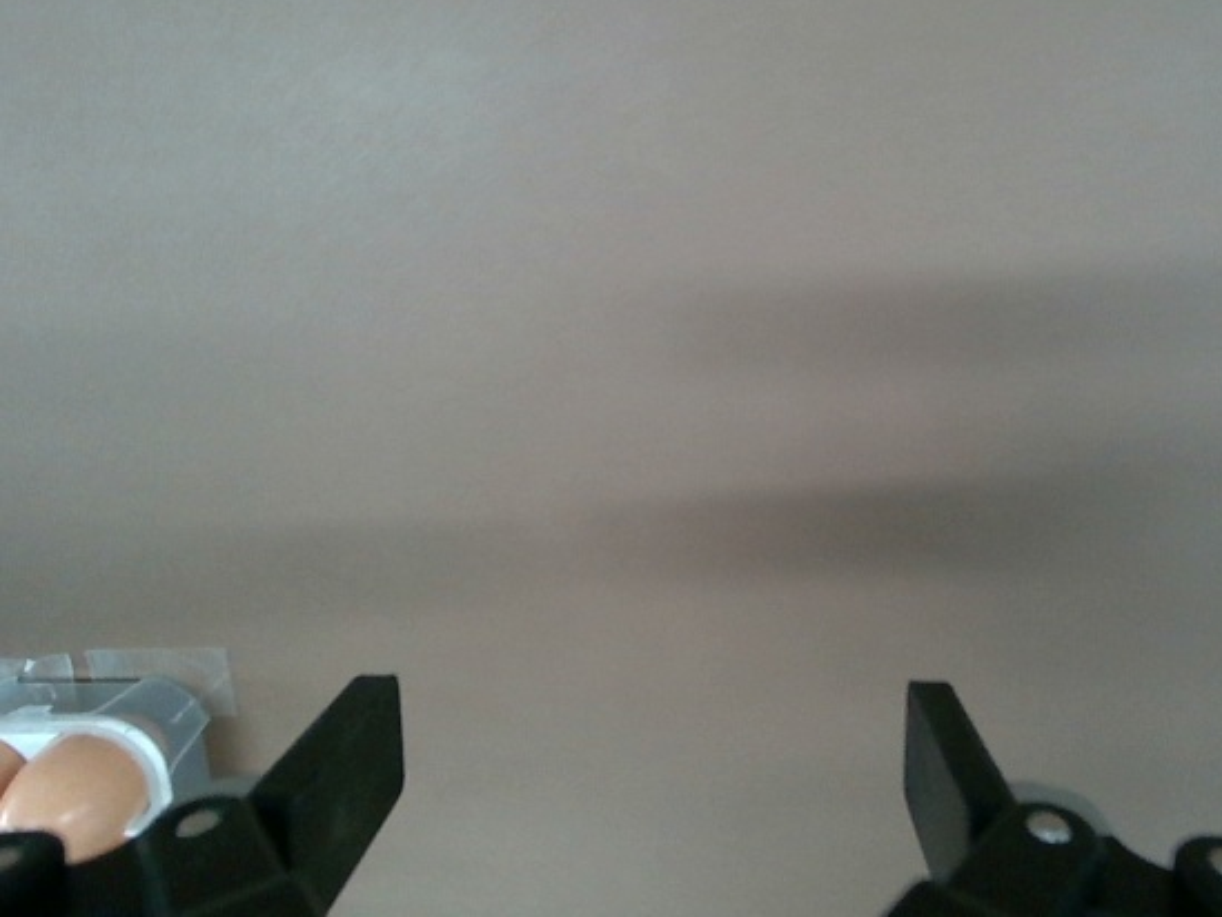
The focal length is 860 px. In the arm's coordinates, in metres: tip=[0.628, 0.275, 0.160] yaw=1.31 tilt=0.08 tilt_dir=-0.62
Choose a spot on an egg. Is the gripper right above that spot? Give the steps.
Egg: at (81, 789)
Spot straight below the gripper: (696, 464)
Error right in the image ≈ -0.218 m
Error up in the image ≈ -0.104 m
Image right, in the arm's axes = (cos(yaw), sin(yaw)) = (cos(1.31), sin(1.31)) = (0.258, 0.966)
Image up, in the arm's axes = (-sin(yaw), cos(yaw)) = (-0.966, 0.258)
Move = error right × image right + error up × image up = -0.218 × (0.258, 0.966) + (-0.104) × (-0.966, 0.258) = (0.044, -0.237) m
New position = tip + move = (0.628, 0.275) + (0.044, -0.237) = (0.672, 0.038) m
Length of the move = √(0.044² + (-0.237)²) = 0.241 m
Lined up (within 0.02 m)? 0.241 ≥ 0.02, so no
